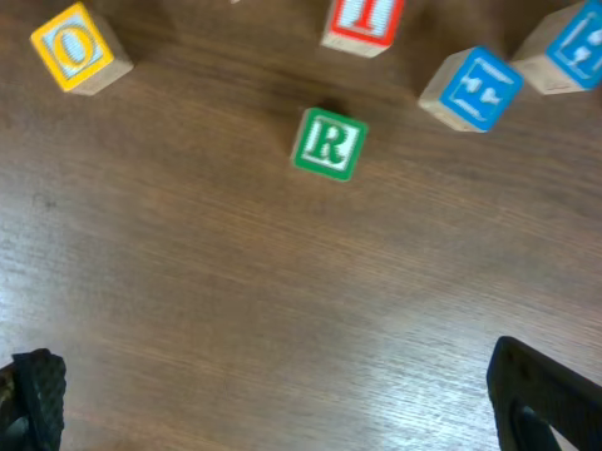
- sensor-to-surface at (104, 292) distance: 25 cm
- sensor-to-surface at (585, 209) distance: 25 cm
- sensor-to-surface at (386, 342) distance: 27 cm
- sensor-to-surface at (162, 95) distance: 22 cm
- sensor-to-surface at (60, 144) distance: 22 cm
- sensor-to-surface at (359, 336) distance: 27 cm
